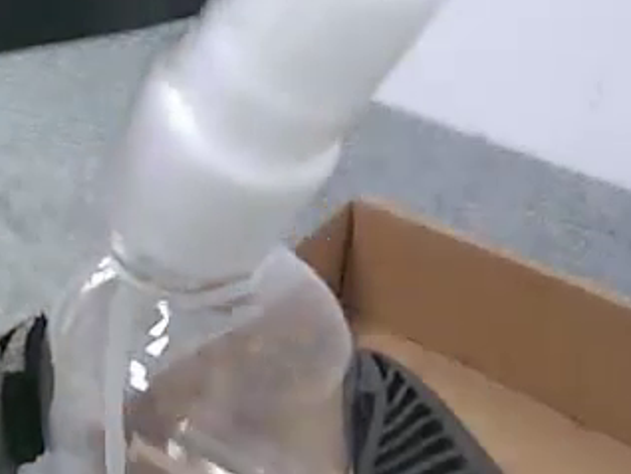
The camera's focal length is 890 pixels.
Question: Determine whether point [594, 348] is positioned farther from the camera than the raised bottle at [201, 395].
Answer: yes

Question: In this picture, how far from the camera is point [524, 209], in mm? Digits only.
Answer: 452

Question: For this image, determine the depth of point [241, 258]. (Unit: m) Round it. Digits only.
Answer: 0.11

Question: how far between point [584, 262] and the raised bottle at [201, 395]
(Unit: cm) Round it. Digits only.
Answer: 32

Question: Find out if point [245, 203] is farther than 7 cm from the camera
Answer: yes

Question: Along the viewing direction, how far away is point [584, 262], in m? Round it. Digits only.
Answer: 0.42

